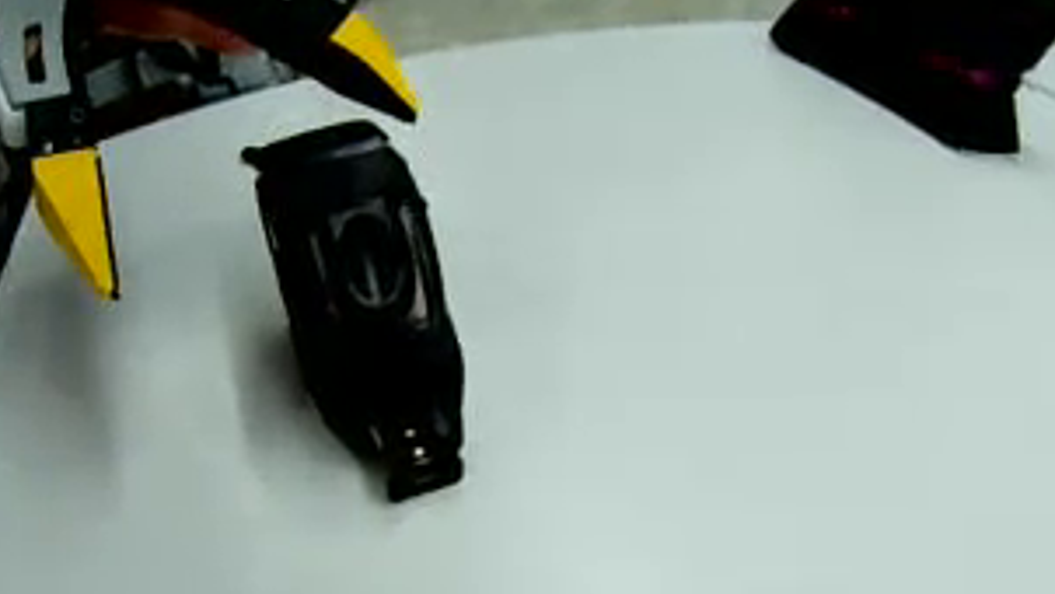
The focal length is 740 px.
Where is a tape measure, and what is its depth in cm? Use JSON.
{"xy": [361, 302], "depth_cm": 19.6}
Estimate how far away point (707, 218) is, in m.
0.317
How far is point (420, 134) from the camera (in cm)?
40.6
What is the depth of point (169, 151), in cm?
43.4
